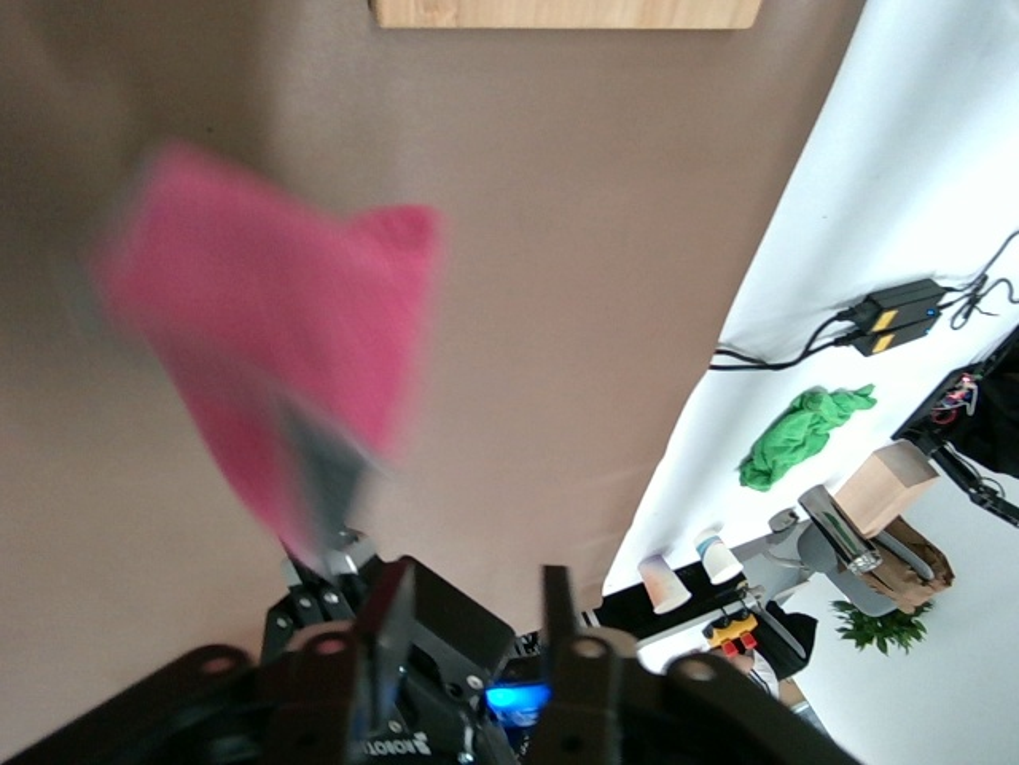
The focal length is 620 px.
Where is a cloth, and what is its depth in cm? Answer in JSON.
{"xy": [815, 413], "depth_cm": 90.2}
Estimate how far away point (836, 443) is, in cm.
108.4
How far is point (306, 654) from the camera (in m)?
0.12
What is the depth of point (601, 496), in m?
0.84
